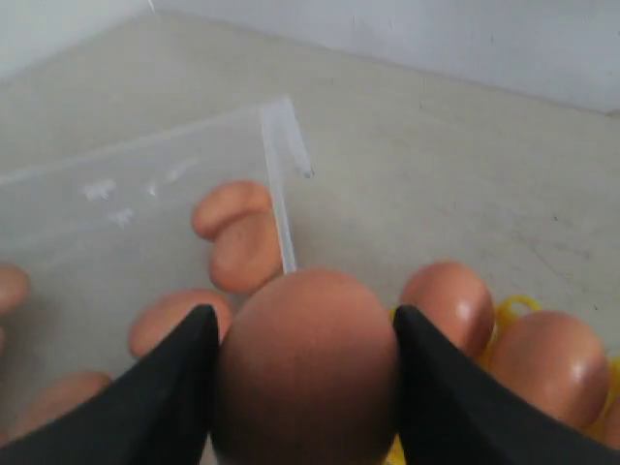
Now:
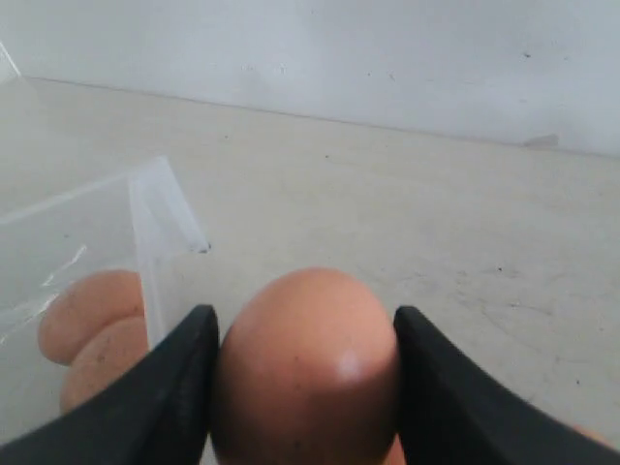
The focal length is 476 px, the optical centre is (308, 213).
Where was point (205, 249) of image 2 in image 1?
[309, 175]
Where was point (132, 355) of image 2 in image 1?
[260, 238]
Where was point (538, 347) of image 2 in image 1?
[570, 279]
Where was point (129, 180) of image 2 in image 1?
[260, 112]
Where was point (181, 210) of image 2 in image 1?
[295, 141]
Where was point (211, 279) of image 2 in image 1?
[312, 198]
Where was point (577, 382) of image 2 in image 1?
[595, 307]
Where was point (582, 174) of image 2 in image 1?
out of view
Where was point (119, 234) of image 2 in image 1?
[246, 154]
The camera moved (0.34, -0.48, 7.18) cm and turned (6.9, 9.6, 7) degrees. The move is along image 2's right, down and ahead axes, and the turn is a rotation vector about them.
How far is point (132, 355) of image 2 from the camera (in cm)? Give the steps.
In image 1: (260, 238)
Lens distortion: small
Without the rotation = (260, 238) rotated by (-6.9, -9.6, -7) degrees = (183, 309)
Disparity in x = 183 − 132 = 51 px
Pixels from centre = 183 − 308 = -125 px
Depth = (focal length × move right − pixels from centre × move ahead) ÷ disparity = (476 × 0.34 − (-125) × 7.18) ÷ 51 = (161.84 − (-897.5)) ÷ 51 = 1059.34 ÷ 51 = 20.8 cm
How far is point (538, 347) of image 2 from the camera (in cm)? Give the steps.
In image 1: (570, 279)
Lens distortion: small
Without the rotation = (570, 279) rotated by (-6.9, -9.6, -7) degrees = (487, 305)
Disparity in x = 487 − 538 = -51 px
Pixels from centre = 487 − 308 = 179 px
Depth = (focal length × move right − pixels from centre × move ahead) ÷ disparity = (476 × 0.34 − 179 × 7.18) ÷ (-51) = (161.84 − 1285.22) ÷ (-51) = -1123.38 ÷ (-51) = 22.0 cm
